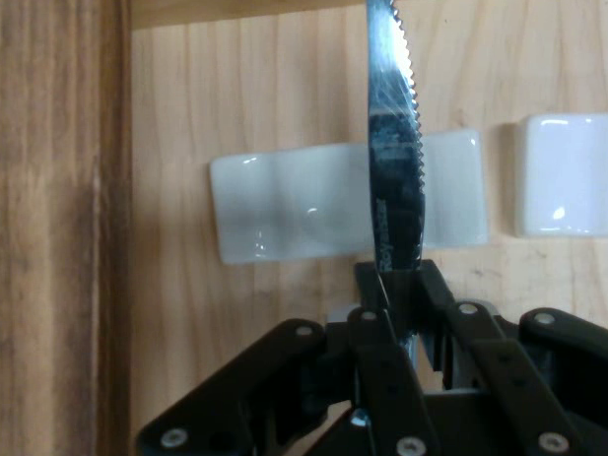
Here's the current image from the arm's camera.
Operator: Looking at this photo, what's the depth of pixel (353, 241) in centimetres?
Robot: Pixel (353, 241) appears at a camera distance of 22.3 cm.
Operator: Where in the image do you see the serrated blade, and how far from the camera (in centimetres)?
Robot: (391, 139), 17.1 cm
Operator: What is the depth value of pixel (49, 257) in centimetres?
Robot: From the viewpoint of this photo, pixel (49, 257) is 14.5 cm away.
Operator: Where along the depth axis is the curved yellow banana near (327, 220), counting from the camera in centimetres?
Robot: I can't spot any curved yellow banana.
